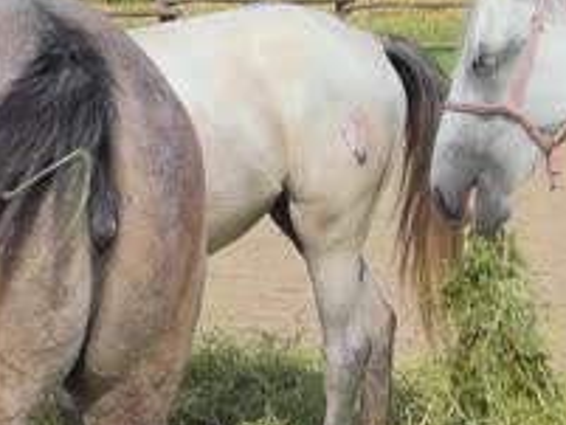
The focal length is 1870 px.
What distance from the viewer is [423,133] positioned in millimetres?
6132

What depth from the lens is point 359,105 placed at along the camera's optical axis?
234 inches

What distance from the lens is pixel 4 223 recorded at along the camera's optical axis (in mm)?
3054

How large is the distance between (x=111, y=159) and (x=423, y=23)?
21678 millimetres

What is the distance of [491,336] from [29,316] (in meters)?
2.20

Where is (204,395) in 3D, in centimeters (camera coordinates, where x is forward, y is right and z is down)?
(642, -27, 63)

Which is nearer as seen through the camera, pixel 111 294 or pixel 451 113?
pixel 111 294

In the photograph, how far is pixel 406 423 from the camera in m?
5.82

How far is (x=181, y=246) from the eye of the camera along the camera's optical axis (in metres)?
3.31

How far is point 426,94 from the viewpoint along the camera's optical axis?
6.12 metres

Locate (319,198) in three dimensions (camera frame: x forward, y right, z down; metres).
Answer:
(5.88, 0.12, -0.04)

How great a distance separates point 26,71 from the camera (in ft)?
10.3

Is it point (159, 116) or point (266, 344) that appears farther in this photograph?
point (266, 344)

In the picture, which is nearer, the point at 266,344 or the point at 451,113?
the point at 451,113

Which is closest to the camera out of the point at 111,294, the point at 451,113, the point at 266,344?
the point at 111,294

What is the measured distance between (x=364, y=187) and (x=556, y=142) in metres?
1.50

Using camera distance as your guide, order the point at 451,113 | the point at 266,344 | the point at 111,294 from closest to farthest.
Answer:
1. the point at 111,294
2. the point at 451,113
3. the point at 266,344

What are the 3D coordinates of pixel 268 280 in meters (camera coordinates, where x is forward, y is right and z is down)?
(9.30, -0.07, 0.34)

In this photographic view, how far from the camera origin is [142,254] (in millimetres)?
3239

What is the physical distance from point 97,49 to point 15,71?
0.16 meters

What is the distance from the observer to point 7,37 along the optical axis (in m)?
3.24

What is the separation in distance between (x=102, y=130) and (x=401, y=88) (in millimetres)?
3040

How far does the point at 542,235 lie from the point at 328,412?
4790 millimetres
